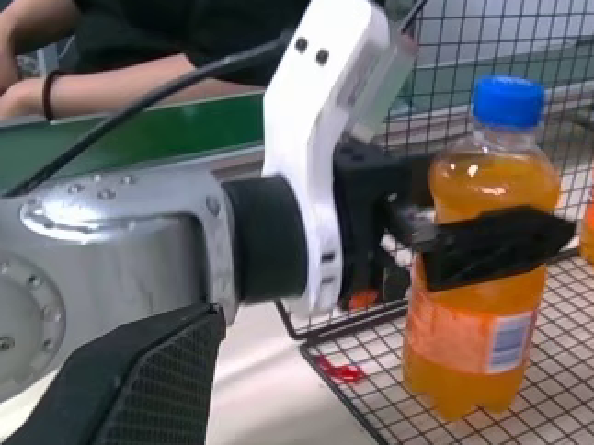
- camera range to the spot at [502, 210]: 28.9 cm
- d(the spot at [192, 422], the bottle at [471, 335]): 24.7 cm
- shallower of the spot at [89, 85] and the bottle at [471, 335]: The bottle at [471, 335]
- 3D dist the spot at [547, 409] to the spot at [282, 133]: 20.1 cm
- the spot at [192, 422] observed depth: 8.9 cm
